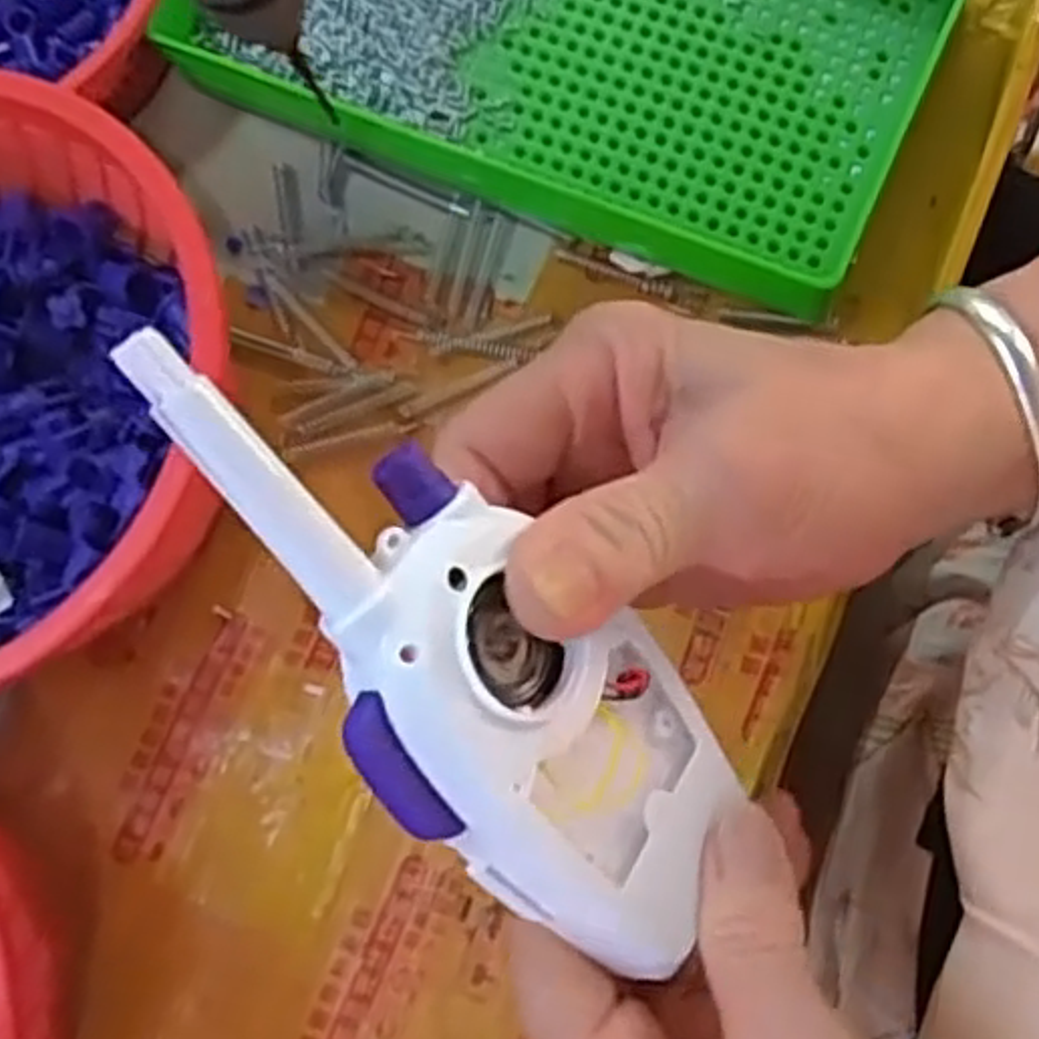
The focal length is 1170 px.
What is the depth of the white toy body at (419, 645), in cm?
23.2
